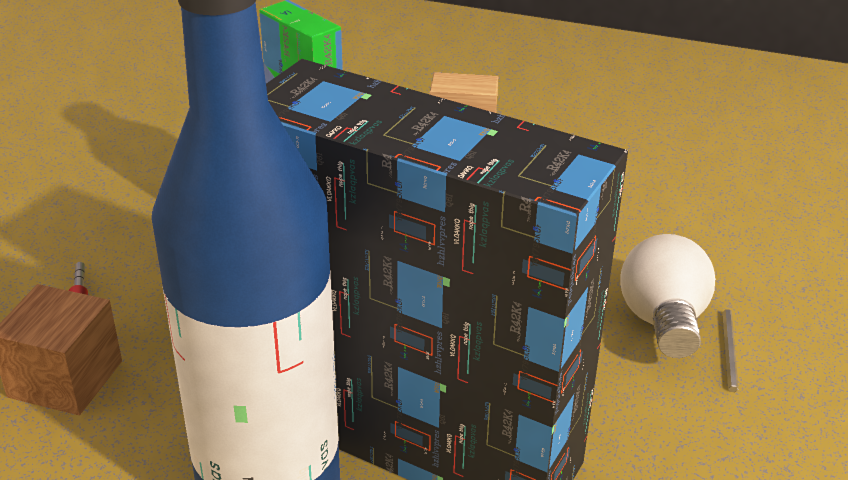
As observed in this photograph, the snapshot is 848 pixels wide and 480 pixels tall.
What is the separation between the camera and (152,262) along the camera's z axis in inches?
29.62

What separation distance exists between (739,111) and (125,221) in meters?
0.51

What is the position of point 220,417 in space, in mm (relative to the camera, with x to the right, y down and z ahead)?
(-94, 82, 506)

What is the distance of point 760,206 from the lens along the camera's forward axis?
81.6cm

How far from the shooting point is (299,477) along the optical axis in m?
0.54

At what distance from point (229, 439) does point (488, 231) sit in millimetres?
158

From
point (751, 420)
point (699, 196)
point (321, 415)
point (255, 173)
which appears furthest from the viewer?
point (699, 196)

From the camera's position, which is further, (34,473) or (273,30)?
(273,30)

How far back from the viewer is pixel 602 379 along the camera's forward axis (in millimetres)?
664

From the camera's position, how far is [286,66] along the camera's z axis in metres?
0.87

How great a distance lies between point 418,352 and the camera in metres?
0.54

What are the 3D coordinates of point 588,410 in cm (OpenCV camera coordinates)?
(8.7, 9.0, 58.0)

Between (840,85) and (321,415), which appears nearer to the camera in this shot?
(321,415)

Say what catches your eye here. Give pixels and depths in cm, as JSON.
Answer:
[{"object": "cube", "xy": [58, 349], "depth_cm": 60.8}, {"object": "box", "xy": [457, 275], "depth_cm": 49.8}]

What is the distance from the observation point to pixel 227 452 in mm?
519

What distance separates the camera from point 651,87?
96.3 cm

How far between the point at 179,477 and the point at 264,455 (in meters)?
0.10

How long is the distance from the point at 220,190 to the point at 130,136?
473 mm
